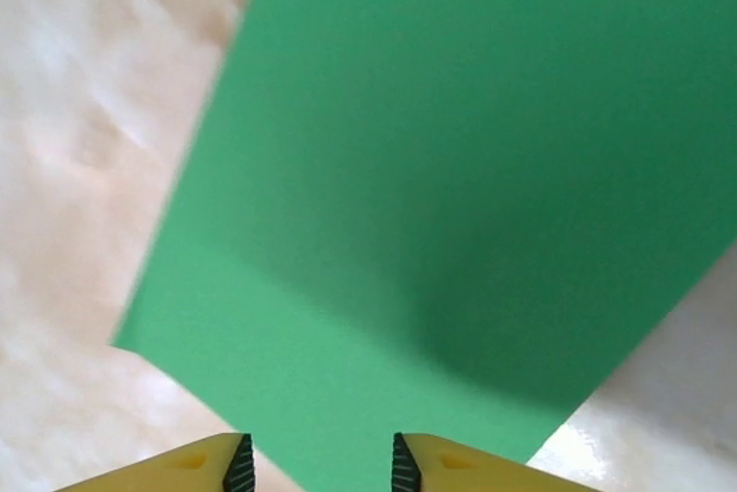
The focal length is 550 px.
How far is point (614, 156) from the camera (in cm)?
9.2
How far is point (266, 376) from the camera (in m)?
0.131
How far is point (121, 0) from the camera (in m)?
0.118
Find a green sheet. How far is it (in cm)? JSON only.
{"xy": [483, 142], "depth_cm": 9.9}
